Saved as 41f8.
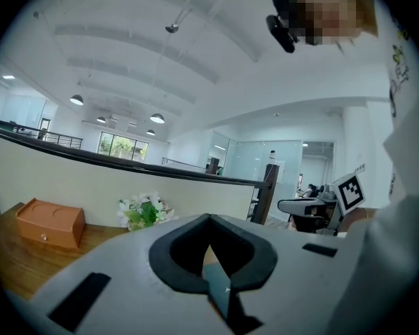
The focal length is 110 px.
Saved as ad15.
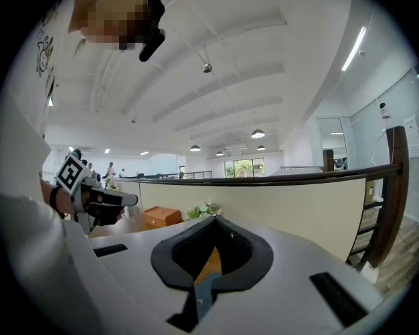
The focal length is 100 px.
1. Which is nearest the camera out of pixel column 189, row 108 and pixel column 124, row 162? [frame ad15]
Pixel column 189, row 108, by the look of it.
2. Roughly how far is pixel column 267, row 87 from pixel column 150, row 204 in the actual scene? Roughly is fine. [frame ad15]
approx 4.0 m
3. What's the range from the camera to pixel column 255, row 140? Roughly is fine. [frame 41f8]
Looks like 3.5 m.
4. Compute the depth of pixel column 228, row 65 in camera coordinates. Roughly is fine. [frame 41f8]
Somewhere near 2.0 m.
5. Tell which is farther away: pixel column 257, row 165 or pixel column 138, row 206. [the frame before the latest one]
Probably pixel column 257, row 165.
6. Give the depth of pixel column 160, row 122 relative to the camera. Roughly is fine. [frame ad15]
4.2 m, roughly.
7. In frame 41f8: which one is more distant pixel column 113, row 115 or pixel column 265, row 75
It's pixel column 113, row 115.
